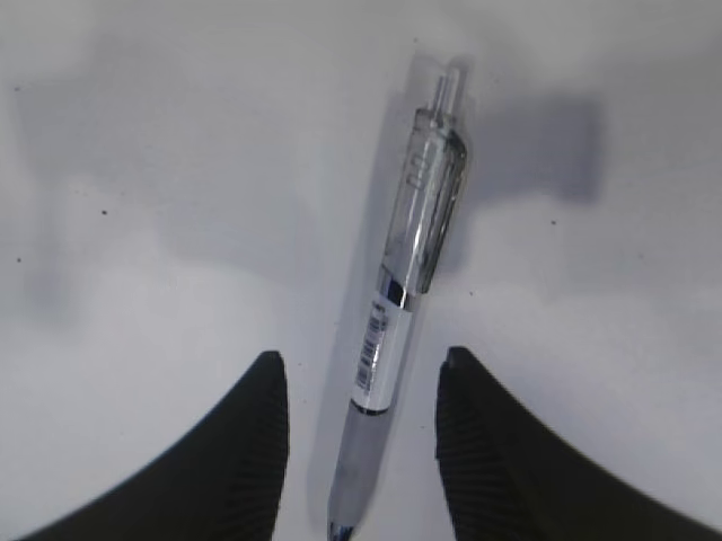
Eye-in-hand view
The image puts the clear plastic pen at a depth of 14.2cm.
